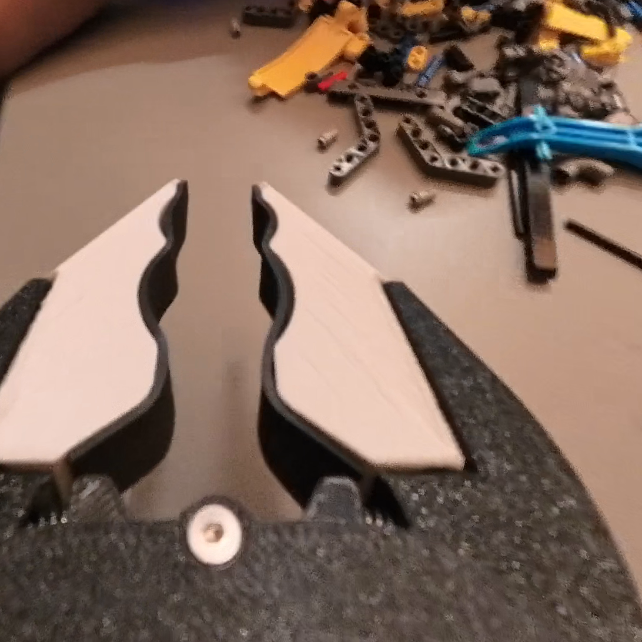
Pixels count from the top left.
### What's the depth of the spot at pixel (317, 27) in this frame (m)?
0.24 m

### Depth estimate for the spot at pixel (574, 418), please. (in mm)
186 mm

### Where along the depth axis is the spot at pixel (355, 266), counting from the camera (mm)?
102 mm

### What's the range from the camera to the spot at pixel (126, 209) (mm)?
206 mm

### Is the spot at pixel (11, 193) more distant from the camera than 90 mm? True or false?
true

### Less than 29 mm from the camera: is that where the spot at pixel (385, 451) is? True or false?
false

